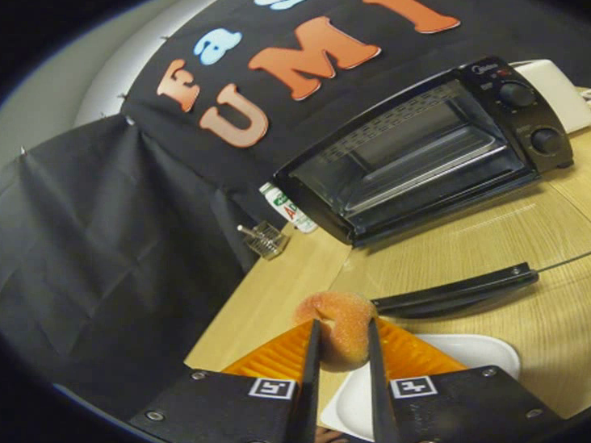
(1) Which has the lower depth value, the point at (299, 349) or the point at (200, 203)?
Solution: The point at (299, 349).
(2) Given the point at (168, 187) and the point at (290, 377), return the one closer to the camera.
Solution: The point at (290, 377).
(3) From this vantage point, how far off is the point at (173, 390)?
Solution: 2.2 inches.
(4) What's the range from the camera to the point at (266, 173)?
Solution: 40.3 inches.
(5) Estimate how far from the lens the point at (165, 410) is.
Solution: 1.7 inches.
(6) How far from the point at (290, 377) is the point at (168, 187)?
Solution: 44.7 inches.
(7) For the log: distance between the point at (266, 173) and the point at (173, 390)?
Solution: 39.8 inches.
